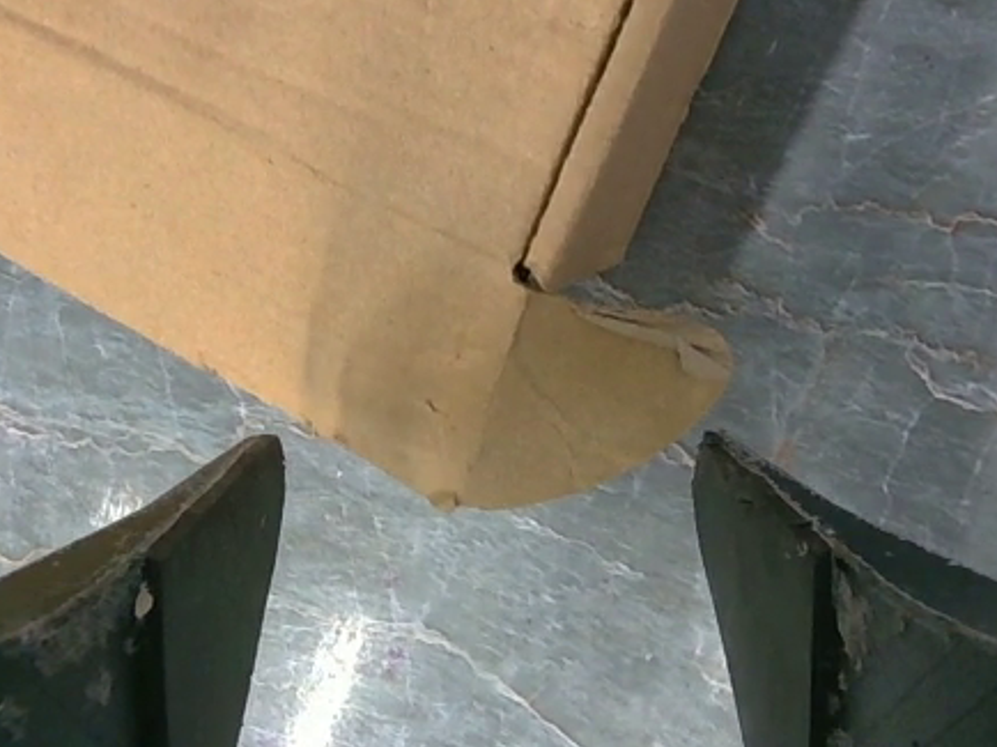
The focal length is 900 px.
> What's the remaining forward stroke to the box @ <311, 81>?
3.8cm
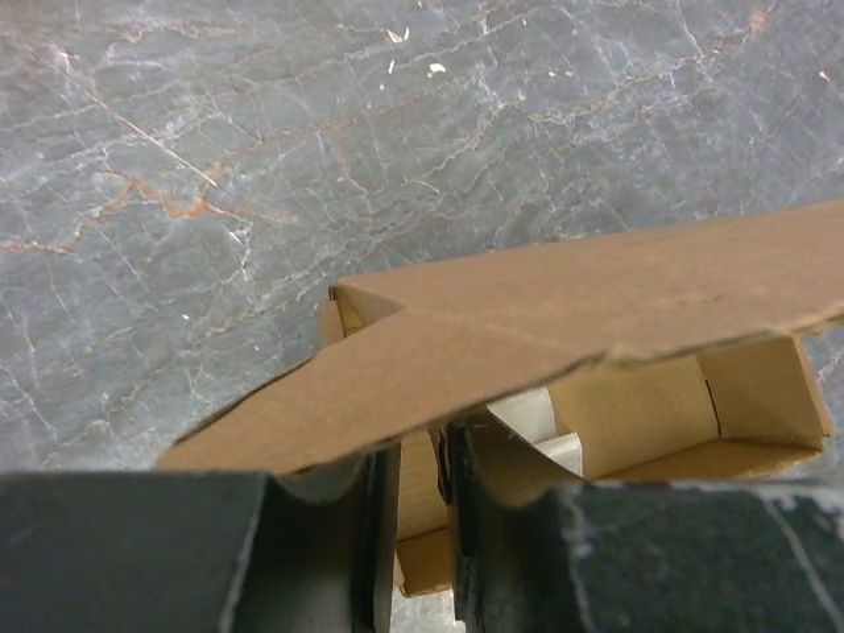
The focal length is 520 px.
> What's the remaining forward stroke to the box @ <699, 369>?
6.8cm
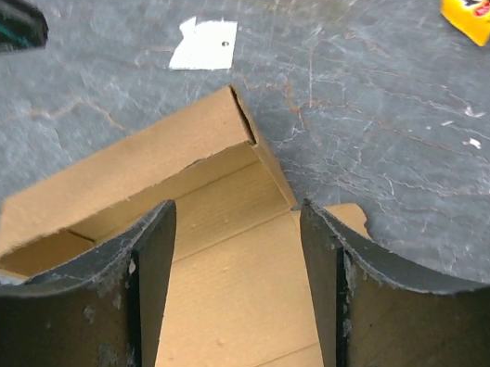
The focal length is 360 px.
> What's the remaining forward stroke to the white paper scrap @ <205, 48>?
23.6cm
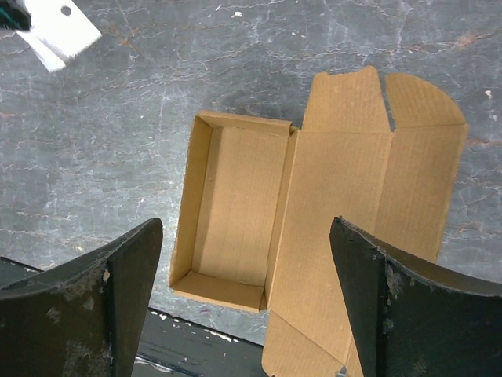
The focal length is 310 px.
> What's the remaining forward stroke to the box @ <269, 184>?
13.6cm
